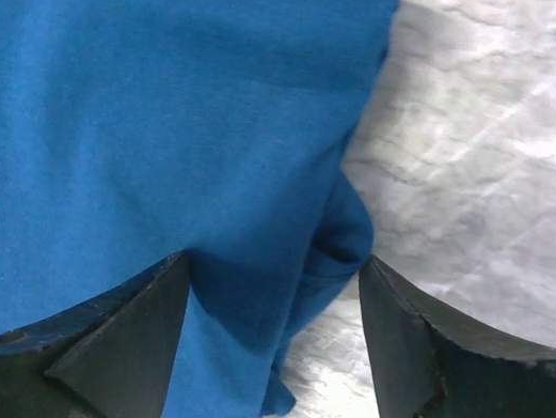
Q: Any idea how far pixel (372, 372) is from pixel (397, 168)? Use millimeters. No need to be exact. Number only.
A: 62
Q: I want to know how far pixel (372, 372) is from the camera. Use millimeters. No need to be exact. Number only.
A: 124
Q: Does the camera see pixel (340, 150) from a shorter distance than pixel (132, 204)? Reply YES or NO.
A: YES
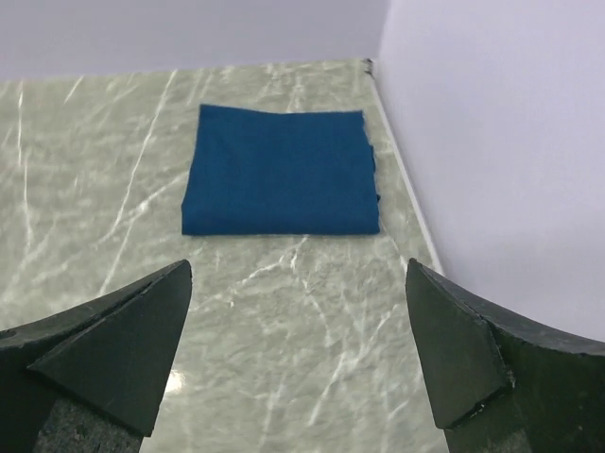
Q: Any idea how far pixel (381, 258) is from pixel (155, 233)? Use millimeters. No need to be exact. Number only.
A: 293
Q: I want to know how far pixel (240, 417) is from the camera. Use millimeters. No need to be exact. Number only.
A: 383
Q: Does the camera see pixel (181, 317) from a shorter distance than pixel (469, 144)? Reply YES or NO.
A: YES
